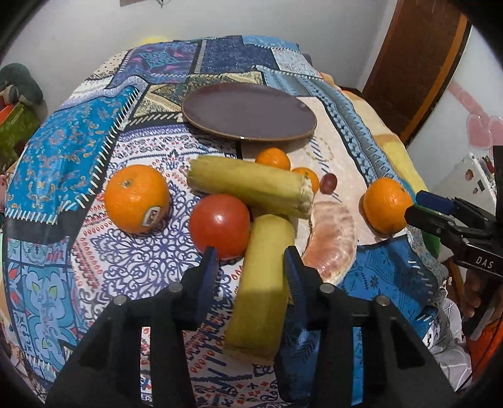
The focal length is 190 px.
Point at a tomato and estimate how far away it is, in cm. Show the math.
Pixel: (219, 222)
Opposite edges: (191, 214), (249, 236)
Apparent span = √((249 - 191)² + (236 - 214)²) = 62 px
Physical span ≈ 4.5 cm
Depth = focal length · physical span / apparent span = 190 · 4.5 / 62 = 13.8 cm
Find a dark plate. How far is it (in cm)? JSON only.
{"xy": [228, 109], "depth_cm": 26.1}
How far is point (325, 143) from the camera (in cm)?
25.8
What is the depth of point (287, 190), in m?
0.135
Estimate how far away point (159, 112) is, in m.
0.245
